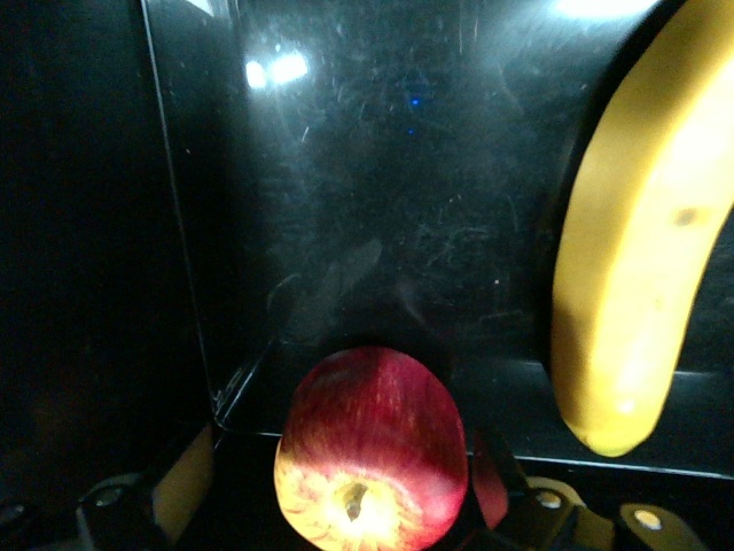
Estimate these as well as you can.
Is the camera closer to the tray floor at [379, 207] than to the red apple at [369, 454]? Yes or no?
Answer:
No.
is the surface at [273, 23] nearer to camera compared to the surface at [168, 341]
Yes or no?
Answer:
Yes.
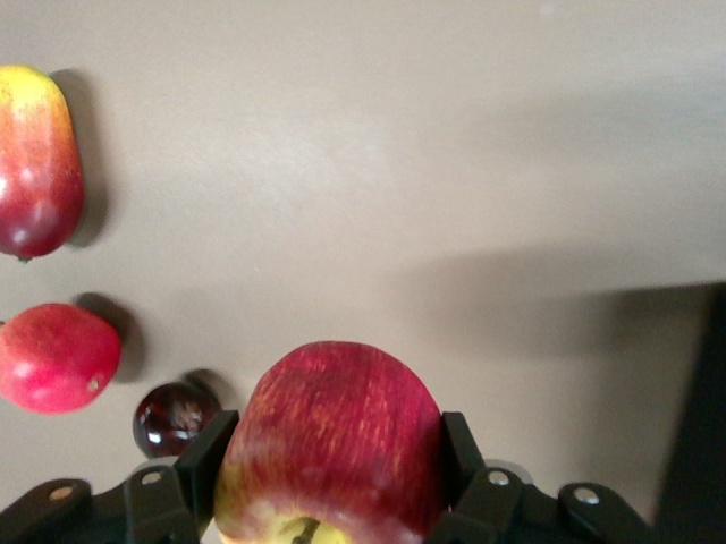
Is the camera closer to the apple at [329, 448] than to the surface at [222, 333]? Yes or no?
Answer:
Yes.
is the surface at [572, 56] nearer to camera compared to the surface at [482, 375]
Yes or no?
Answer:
Yes.
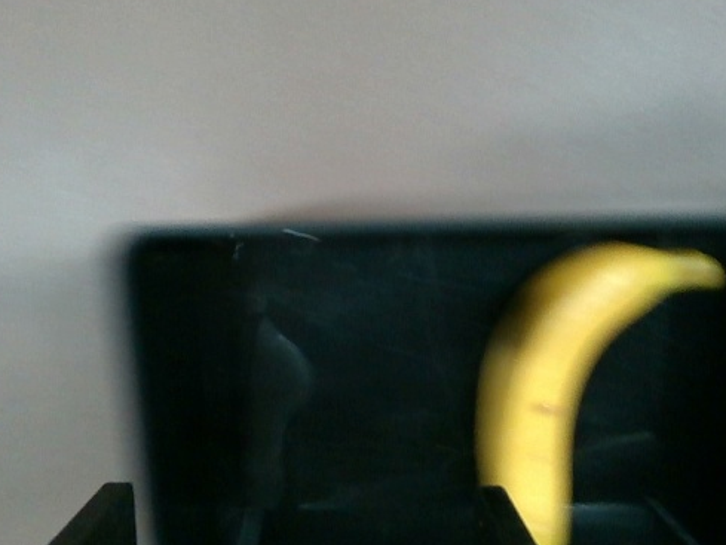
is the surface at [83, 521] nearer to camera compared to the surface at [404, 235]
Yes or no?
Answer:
Yes.
